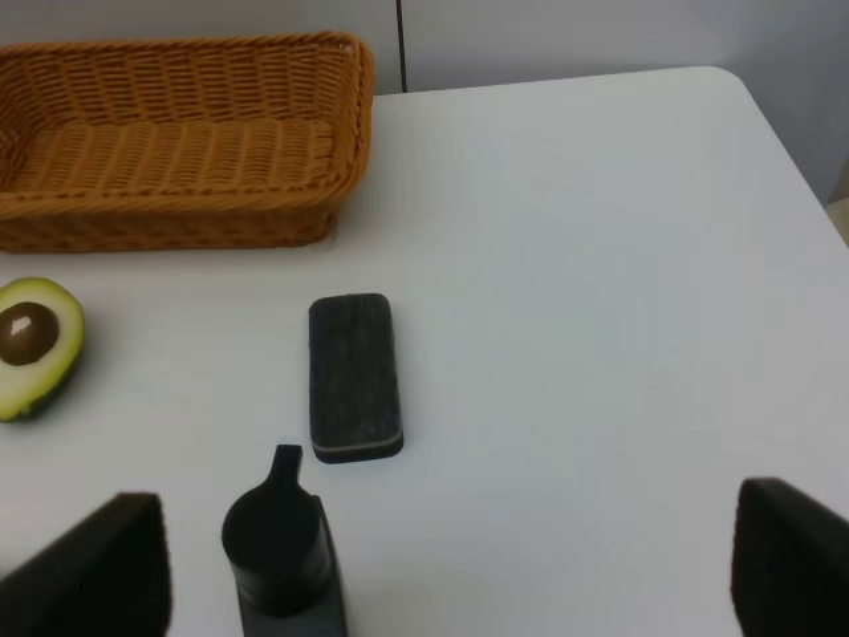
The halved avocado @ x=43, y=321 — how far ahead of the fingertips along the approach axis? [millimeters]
313 mm
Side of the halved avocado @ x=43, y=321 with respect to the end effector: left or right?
left
